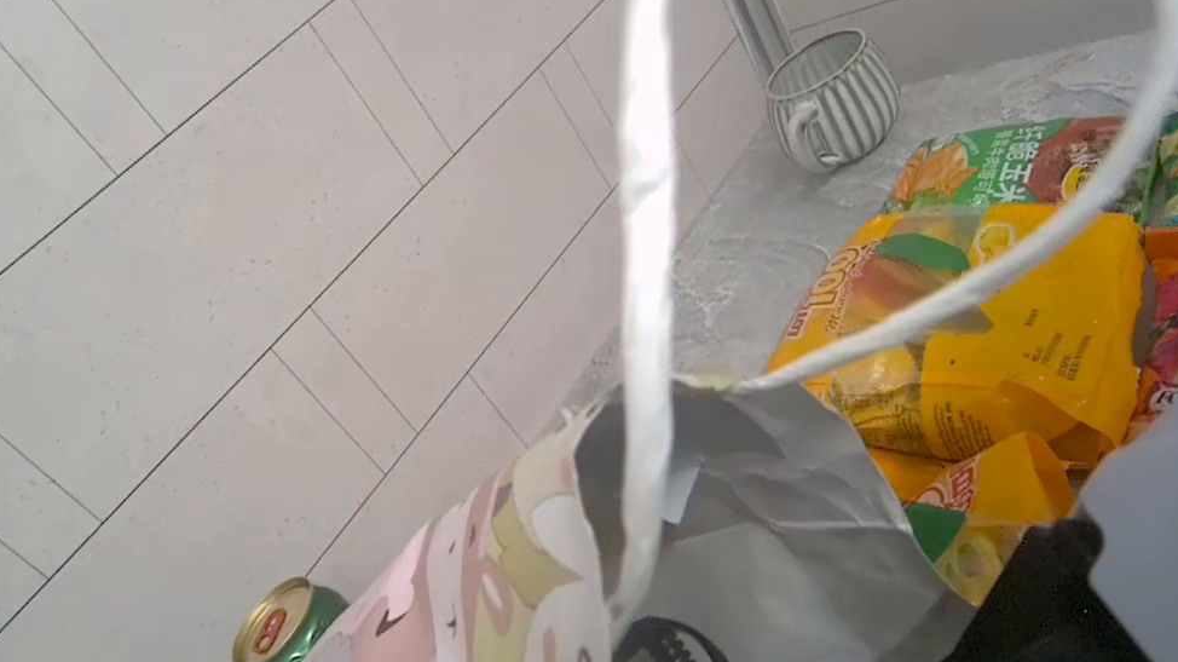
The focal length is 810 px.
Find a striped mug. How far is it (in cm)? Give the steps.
Pixel: (831, 90)
Opposite edges: (778, 133), (887, 70)
Size in the image = sqrt((887 - 778)^2 + (133 - 70)^2) = 126 px
True size ≈ 9.7 cm
Depth = focal length * true size / size in the image = 810 * 9.7 / 126 = 62.4 cm
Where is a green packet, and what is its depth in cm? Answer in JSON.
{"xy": [1025, 161], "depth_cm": 50.7}
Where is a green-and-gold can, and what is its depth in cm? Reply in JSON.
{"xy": [299, 610], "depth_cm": 43.8}
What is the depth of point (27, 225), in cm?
45.1
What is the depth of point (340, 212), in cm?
56.6
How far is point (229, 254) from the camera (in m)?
0.520
